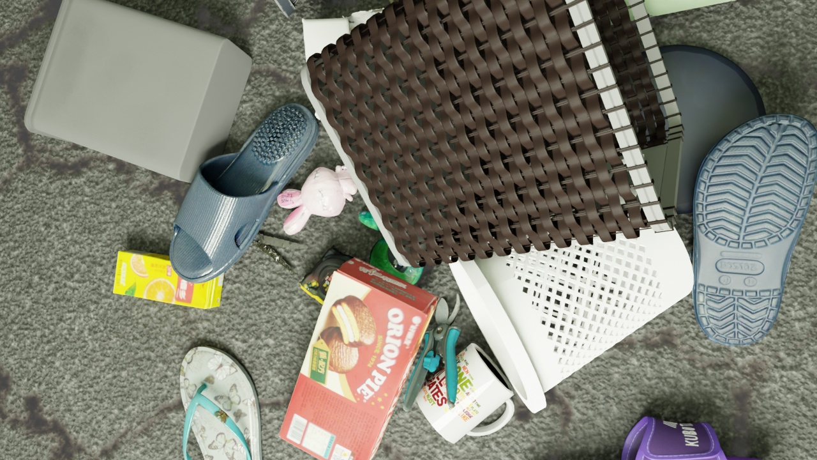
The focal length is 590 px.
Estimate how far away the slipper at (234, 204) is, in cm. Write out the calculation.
Edges: (295, 103), (181, 278)
Real size parallel to the image plane ~ 25.6 cm
Size in the image = sqrt((295 - 181)**2 + (278 - 103)**2) = 209 px
Distance = focal length * real size / size in the image = 590 * 25.6 / 209 = 72.3 cm
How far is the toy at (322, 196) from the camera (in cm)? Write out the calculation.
Edges: (283, 223), (357, 191)
Real size parallel to the image plane ~ 10.1 cm
Size in the image = sqrt((357 - 283)**2 + (223 - 191)**2) = 81 px
Distance = focal length * real size / size in the image = 590 * 10.1 / 81 = 73.6 cm
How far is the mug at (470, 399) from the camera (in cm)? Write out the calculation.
Edges: (433, 428), (501, 369)
Real size parallel to the image plane ~ 10.5 cm
Size in the image = sqrt((501 - 433)**2 + (428 - 369)**2) = 90 px
Distance = focal length * real size / size in the image = 590 * 10.5 / 90 = 68.8 cm
